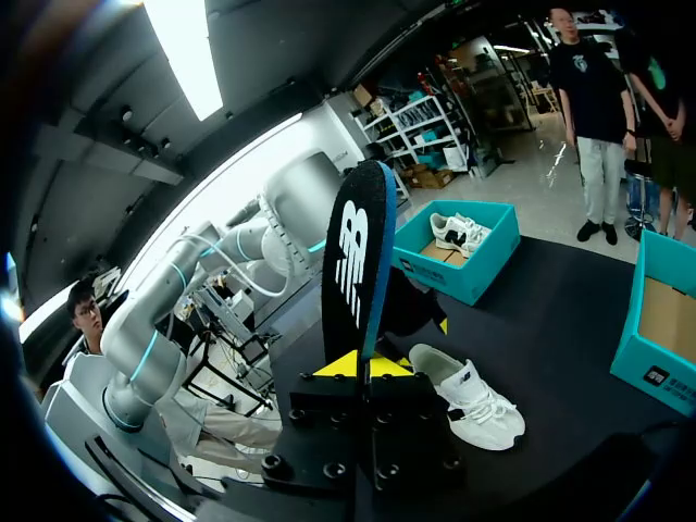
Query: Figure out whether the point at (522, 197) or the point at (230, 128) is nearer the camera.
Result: The point at (522, 197)
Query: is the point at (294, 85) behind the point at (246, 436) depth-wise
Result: Yep
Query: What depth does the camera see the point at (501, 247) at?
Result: 56cm
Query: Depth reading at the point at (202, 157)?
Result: 327cm
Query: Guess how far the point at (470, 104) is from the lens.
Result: 243cm
